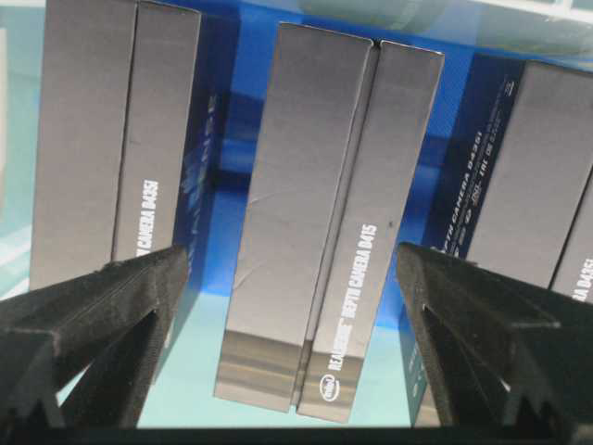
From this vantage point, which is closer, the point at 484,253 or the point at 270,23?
the point at 484,253

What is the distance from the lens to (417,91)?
0.641ft

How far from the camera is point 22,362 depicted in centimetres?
8.5

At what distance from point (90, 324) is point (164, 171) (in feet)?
0.374

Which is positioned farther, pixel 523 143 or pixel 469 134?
pixel 469 134

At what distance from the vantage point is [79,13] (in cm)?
19.8

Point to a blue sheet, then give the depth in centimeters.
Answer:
(231,112), 29.5 centimeters

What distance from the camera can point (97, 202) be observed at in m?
0.217

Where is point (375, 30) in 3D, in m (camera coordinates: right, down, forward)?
(0.036, -0.086, 0.259)

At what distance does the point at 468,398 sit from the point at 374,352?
0.714 ft

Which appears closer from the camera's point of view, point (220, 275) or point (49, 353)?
point (49, 353)

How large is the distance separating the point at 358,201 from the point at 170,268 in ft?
0.264

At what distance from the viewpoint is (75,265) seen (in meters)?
0.223

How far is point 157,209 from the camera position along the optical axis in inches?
8.60

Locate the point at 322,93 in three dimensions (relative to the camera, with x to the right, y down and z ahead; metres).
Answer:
(0.010, -0.045, 0.197)

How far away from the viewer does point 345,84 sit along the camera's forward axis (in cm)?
19.6

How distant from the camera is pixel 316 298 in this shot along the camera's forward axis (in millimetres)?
224

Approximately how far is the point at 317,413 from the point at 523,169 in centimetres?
12.1
